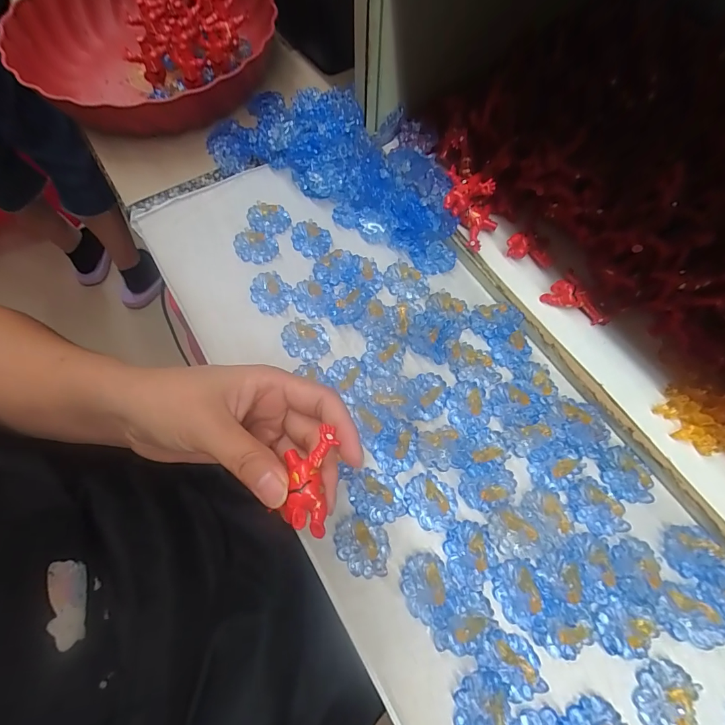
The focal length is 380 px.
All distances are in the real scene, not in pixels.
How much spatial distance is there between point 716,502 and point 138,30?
2.060 feet

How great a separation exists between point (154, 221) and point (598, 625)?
436 mm

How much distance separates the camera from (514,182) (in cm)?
30.6

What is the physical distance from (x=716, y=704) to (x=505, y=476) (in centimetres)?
15.9

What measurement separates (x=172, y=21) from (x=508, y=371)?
45.9 cm

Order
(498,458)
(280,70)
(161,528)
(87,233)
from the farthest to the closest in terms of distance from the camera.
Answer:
(87,233) → (280,70) → (161,528) → (498,458)

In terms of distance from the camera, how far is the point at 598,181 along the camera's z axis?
0.279m

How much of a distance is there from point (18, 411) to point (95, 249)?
3.428 ft

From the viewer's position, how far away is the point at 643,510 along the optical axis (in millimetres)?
252

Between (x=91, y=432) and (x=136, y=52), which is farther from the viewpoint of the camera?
(x=136, y=52)

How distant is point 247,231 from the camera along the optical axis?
0.327 m

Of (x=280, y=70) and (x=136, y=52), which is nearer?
(x=136, y=52)

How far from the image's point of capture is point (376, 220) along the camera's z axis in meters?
0.327

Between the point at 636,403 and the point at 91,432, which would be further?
the point at 636,403

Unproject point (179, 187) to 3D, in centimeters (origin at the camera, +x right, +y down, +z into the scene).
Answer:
(-16.2, -15.6, 34.2)

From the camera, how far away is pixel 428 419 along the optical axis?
0.271 meters

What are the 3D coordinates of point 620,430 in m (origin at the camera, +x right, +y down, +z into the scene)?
(0.176, 0.047, 0.263)

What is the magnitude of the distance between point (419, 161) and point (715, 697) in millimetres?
393

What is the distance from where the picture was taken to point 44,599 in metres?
0.198

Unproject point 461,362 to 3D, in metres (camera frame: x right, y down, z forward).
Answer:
(0.074, 0.000, 0.286)

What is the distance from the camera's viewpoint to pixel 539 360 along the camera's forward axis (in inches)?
11.31

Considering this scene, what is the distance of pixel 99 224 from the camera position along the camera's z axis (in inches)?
35.62

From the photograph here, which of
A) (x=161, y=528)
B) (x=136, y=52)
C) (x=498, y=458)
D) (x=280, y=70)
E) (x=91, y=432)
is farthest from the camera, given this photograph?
(x=280, y=70)
